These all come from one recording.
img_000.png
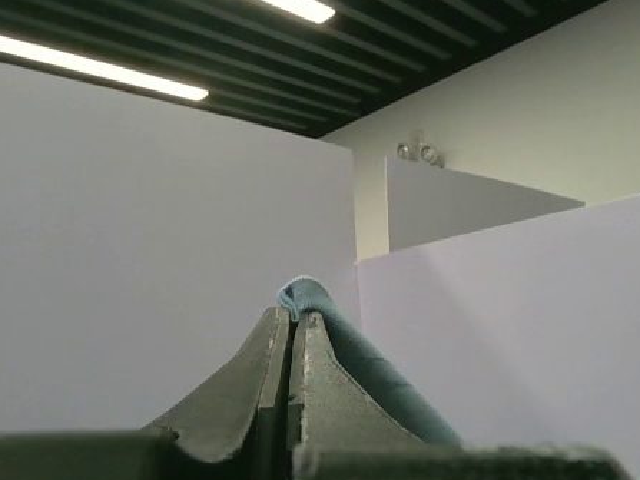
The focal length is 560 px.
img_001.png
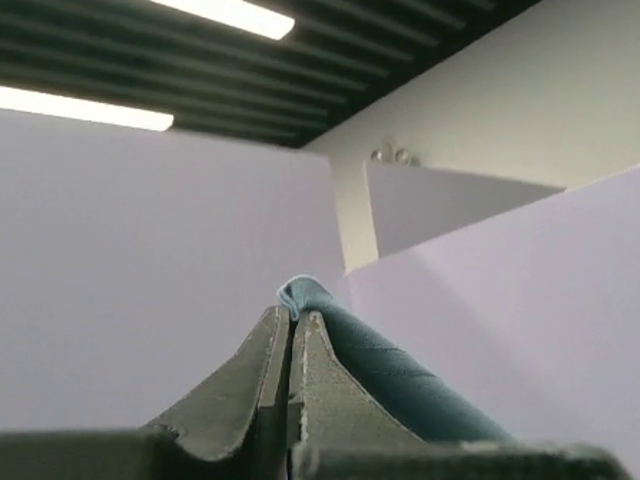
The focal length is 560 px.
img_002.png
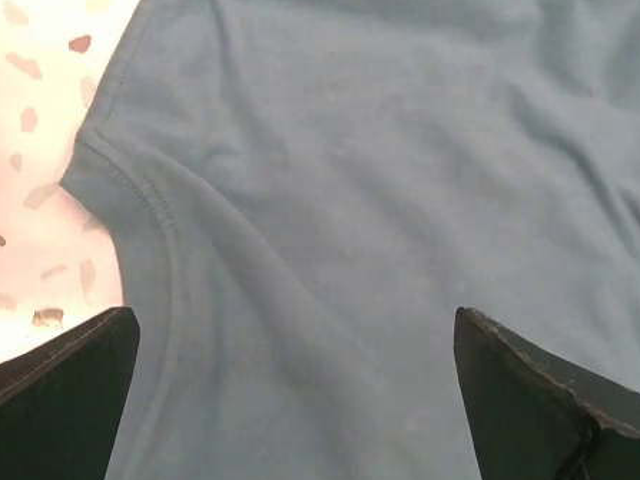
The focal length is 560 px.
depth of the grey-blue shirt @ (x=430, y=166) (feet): 1
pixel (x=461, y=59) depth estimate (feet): 1
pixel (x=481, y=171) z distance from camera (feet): 1
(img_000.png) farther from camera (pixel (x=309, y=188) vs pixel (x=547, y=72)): pixel (x=547, y=72)
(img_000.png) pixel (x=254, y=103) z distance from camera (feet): 10
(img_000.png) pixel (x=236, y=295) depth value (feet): 4
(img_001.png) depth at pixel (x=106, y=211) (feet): 3
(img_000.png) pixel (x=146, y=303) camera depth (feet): 3
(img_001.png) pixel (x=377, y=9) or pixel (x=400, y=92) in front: pixel (x=377, y=9)
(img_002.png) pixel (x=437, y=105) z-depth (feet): 1
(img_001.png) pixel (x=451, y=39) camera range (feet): 8
